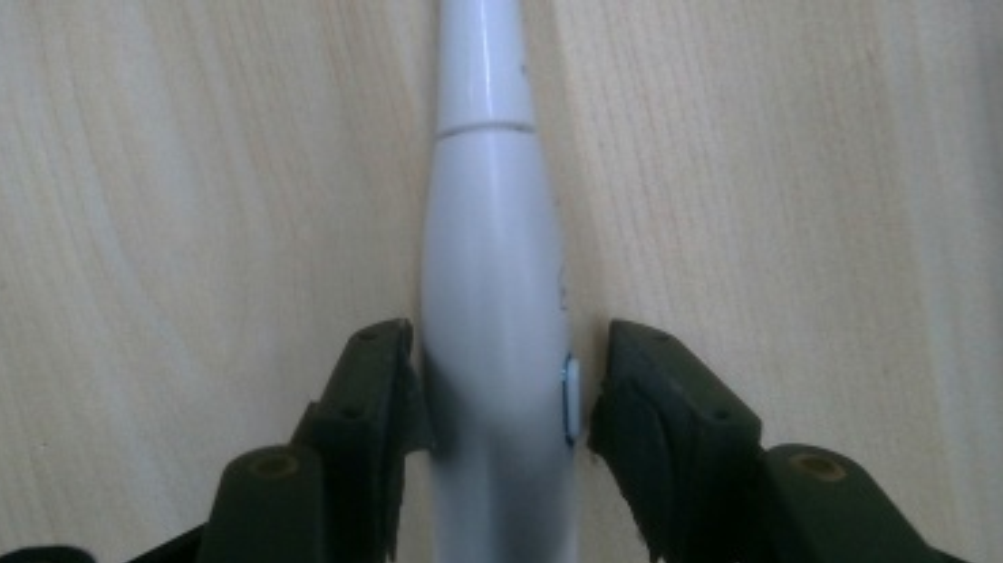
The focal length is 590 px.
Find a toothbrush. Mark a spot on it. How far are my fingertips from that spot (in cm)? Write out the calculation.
Where the fingertips would meet: pixel (499, 360), depth ≈ 11.2 cm
Toothbrush: pixel (498, 363), depth ≈ 8.5 cm
Forward = object depth - fingertip depth = 8.5 - 11.2 = -2.7 cm
Right of the fingertips ≈ -0.2 cm
Down from the fingertips ≈ -0.1 cm
Distance = √(forward² + right² + down²) = √((-2.7)² + (-0.2)² + (-0.1)²) = 2.7 cm
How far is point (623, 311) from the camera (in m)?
0.11
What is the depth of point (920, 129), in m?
0.10
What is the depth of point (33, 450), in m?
0.12
